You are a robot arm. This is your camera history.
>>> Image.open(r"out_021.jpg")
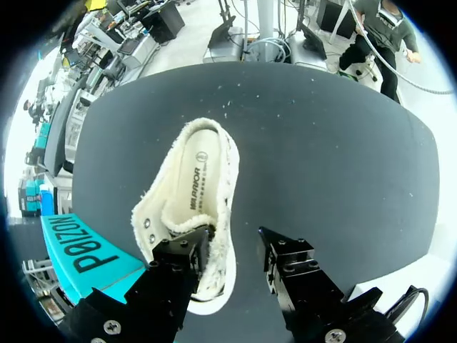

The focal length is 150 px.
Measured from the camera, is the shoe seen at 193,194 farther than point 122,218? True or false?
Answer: false
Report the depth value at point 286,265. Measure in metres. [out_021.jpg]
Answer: The image puts point 286,265 at a depth of 0.069 m.
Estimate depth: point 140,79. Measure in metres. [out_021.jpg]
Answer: The z-distance from the camera to point 140,79 is 0.258 m.
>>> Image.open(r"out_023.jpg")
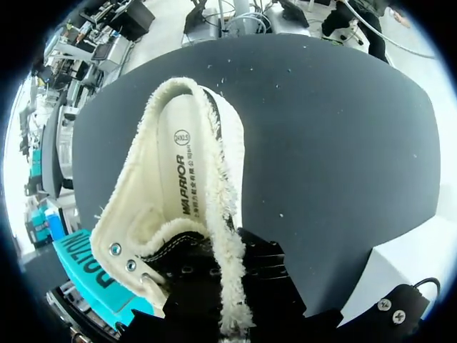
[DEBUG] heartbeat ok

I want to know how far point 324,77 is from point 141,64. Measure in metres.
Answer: Going straight from point 324,77 to point 141,64 covers 0.334 m.
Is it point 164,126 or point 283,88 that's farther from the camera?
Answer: Of point 164,126 and point 283,88, the one sitting further away is point 283,88.
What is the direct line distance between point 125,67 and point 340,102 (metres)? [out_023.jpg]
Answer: From point 125,67 to point 340,102 it is 0.430 m.
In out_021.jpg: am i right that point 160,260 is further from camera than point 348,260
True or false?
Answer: false
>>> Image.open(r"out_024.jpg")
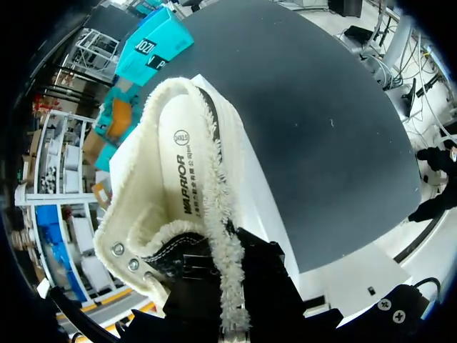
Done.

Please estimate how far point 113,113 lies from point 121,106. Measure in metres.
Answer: Between point 113,113 and point 121,106, the distance is 0.205 m.
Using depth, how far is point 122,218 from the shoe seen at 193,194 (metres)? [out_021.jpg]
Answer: Point 122,218 and the shoe seen at 193,194 sit about 0.190 m from each other.
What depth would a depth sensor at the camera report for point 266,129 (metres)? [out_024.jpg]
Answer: The z-distance from the camera to point 266,129 is 0.284 m.
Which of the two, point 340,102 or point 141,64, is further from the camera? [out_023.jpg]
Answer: Comparing how far point 340,102 and point 141,64 are from the camera, the farther is point 141,64.
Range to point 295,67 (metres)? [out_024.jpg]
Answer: The distance between the lens and point 295,67 is 0.260 m.
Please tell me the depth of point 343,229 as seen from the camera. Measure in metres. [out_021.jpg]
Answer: Looking through the camera, point 343,229 is about 0.162 m away.
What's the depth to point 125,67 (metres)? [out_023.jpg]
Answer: The estimated depth of point 125,67 from the camera is 0.212 m.
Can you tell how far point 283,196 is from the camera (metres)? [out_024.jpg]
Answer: Point 283,196 appears at a camera distance of 0.267 m.
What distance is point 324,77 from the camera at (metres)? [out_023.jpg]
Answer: In camera coordinates, point 324,77 has a depth of 0.154 m.
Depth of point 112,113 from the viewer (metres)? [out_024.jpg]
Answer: The depth of point 112,113 is 1.064 m.
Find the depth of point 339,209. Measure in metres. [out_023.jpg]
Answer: The z-distance from the camera to point 339,209 is 0.170 m.
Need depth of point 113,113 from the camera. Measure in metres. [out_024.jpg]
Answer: The distance between the lens and point 113,113 is 1.075 m.
